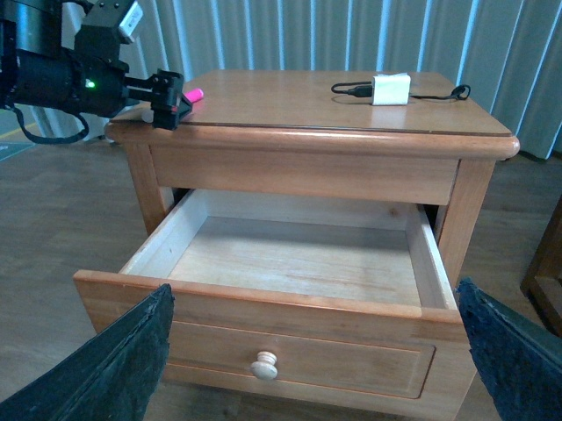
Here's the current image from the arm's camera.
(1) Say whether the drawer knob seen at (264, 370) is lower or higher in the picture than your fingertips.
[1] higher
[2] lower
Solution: 2
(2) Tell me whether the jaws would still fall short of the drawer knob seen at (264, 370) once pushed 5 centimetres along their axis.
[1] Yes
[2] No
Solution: 1
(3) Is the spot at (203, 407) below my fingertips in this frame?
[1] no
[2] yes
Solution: 2
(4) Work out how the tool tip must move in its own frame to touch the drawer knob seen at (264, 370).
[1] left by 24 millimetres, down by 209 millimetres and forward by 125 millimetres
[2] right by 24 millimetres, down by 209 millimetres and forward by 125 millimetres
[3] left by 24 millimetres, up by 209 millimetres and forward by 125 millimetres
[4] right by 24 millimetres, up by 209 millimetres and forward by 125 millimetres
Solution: 1
